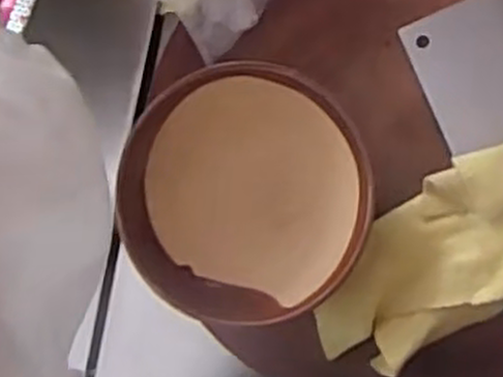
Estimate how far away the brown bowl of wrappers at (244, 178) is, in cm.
60.9
